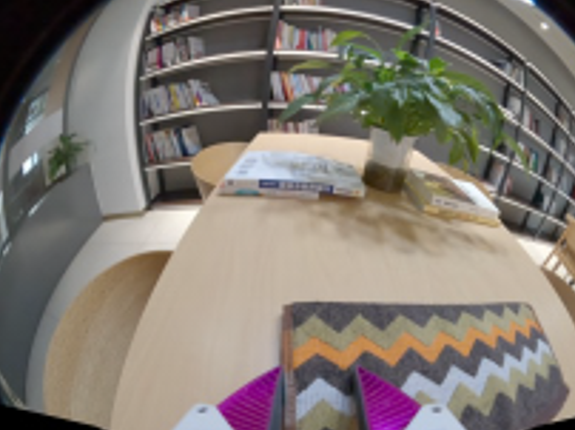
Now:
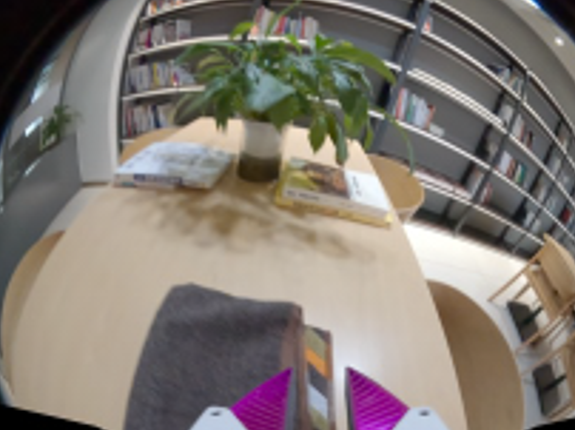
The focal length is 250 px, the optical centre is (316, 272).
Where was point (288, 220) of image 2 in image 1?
[444, 226]
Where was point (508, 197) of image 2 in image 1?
[525, 185]
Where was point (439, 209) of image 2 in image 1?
hidden
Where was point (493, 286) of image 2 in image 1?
hidden
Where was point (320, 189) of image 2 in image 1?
[455, 197]
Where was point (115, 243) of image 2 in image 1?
[295, 257]
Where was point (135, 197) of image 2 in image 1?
[273, 207]
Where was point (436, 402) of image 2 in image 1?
[573, 341]
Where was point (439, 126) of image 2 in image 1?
hidden
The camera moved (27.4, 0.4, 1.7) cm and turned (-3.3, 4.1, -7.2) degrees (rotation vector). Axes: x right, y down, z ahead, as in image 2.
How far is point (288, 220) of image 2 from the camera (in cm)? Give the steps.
In image 1: (444, 226)
Lens distortion: too large to triangulate
Depth ≈ 42.3 cm
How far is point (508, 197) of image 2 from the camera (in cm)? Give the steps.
In image 1: (525, 185)
Lens distortion: too large to triangulate
Depth ≈ 210.2 cm
